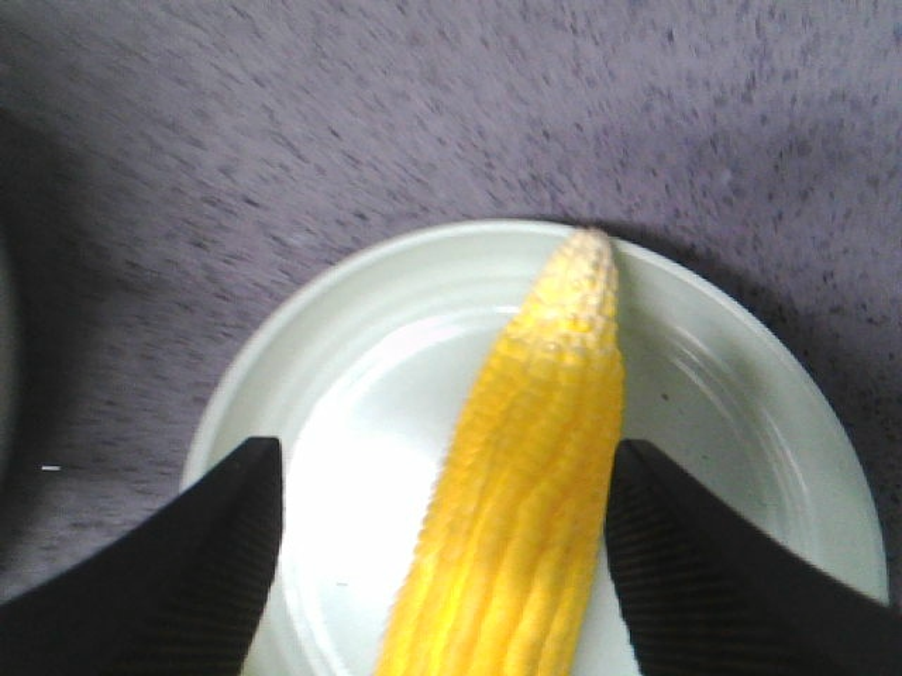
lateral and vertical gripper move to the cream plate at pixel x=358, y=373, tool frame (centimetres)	3 to the left, 3 down
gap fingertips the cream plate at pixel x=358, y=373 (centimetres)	12
